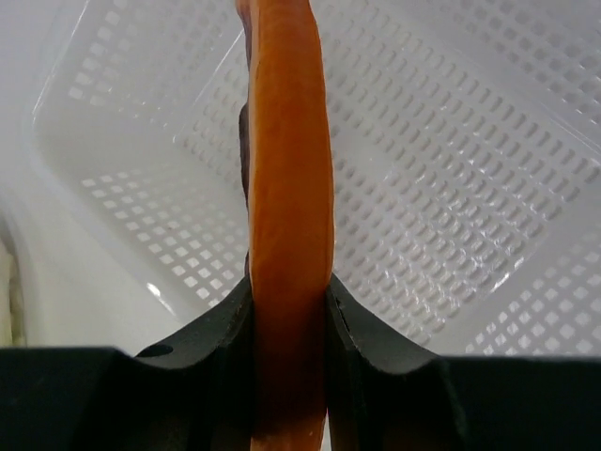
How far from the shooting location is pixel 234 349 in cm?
7.6

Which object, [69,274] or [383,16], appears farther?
[69,274]

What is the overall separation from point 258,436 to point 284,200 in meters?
0.07

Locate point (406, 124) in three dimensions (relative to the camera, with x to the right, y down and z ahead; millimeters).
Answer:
(74, -73, 256)

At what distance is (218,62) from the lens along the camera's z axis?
28.1 cm

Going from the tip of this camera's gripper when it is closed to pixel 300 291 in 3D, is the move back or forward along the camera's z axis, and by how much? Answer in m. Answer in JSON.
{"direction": "back", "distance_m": 0.041}

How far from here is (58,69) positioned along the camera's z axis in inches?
8.39

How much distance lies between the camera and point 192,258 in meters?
0.23

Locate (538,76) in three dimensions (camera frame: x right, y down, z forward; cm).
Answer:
(14.6, -9.3, 22.3)

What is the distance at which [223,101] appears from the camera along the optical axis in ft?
0.94

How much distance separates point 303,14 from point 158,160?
0.19 m

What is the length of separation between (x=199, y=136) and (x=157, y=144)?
3.3cm

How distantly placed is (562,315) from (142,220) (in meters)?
0.26

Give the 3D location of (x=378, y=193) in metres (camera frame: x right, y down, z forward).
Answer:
(0.057, -0.026, 0.267)

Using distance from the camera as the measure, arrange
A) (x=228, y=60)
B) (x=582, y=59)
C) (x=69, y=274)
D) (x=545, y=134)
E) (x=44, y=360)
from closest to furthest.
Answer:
(x=44, y=360), (x=582, y=59), (x=545, y=134), (x=228, y=60), (x=69, y=274)

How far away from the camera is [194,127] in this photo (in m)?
0.30

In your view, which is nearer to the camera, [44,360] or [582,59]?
[44,360]

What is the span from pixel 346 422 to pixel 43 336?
1.385 feet

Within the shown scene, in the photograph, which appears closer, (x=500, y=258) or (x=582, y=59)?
(x=582, y=59)

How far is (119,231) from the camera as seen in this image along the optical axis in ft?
0.70

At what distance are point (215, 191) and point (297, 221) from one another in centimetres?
19.6

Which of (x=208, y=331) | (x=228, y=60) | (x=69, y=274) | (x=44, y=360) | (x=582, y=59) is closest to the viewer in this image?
(x=44, y=360)

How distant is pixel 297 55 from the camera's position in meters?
0.12

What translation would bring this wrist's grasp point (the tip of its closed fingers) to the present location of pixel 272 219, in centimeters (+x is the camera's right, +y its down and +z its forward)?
(-0.4, -2.3, -4.1)

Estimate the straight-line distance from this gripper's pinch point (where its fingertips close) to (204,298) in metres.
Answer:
0.09

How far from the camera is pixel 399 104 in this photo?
0.26m

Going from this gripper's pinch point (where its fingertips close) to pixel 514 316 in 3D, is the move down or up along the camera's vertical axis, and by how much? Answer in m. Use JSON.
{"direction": "down", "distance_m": 0.037}
